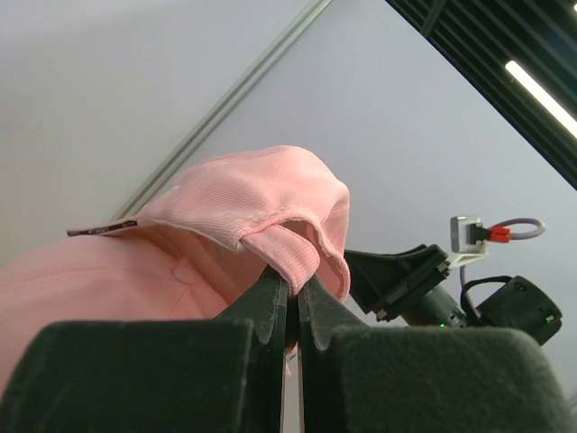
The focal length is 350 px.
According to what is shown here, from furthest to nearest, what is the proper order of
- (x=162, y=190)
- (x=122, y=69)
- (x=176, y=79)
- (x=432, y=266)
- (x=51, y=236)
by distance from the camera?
(x=162, y=190), (x=51, y=236), (x=176, y=79), (x=122, y=69), (x=432, y=266)

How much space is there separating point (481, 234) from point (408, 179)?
0.405 meters

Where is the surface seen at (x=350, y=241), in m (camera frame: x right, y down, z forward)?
(0.125, 0.048, 0.786)

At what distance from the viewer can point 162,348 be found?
0.033m

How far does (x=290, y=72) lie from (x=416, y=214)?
16.37 inches

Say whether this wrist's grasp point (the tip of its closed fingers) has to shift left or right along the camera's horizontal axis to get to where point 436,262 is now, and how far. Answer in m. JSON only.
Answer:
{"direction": "right", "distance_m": 0.142}

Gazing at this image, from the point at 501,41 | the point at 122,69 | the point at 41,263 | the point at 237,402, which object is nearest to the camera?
the point at 237,402

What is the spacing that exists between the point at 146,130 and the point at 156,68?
147 millimetres

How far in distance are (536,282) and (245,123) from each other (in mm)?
724

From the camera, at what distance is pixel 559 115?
2419 millimetres

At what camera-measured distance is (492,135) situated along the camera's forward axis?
0.735 meters

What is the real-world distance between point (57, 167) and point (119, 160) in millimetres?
131

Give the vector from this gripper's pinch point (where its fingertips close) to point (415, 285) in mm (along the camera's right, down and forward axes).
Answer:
(122, 48, 203)

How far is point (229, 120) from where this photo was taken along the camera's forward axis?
800mm

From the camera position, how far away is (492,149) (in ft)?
2.416

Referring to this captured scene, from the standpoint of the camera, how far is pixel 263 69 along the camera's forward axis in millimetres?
770

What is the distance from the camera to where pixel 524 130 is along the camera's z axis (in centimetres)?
288.6

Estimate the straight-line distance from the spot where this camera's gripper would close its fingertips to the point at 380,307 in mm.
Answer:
238

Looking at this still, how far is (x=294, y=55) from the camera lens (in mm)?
772

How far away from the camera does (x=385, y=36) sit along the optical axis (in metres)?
0.746

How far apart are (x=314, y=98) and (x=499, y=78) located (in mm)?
2493

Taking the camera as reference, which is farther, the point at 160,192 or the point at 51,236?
the point at 160,192

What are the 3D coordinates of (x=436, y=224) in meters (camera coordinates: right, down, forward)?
(0.310, 0.010, 0.763)

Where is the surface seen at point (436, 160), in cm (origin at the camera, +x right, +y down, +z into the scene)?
(30.6, -12.8, 75.2)

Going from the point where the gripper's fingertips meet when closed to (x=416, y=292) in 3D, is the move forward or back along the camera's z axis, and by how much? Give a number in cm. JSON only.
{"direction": "forward", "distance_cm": 20.9}

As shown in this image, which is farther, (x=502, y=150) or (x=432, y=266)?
(x=502, y=150)

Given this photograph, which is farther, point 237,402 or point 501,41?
point 501,41
